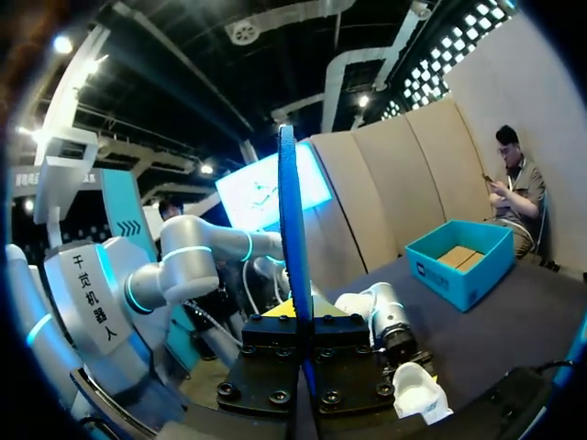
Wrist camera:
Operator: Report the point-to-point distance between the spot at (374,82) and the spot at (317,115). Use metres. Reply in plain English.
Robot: Best guess: 1.94 m.
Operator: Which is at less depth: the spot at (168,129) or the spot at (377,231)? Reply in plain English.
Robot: The spot at (377,231) is nearer.
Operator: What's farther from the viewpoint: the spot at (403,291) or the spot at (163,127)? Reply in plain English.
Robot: The spot at (163,127) is the more distant one.
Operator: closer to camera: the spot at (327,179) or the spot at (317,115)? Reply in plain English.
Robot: It's the spot at (327,179).
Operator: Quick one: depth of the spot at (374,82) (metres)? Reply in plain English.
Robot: It's about 4.02 m away.
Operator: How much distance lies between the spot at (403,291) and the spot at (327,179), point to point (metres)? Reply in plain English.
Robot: It's about 1.48 m.
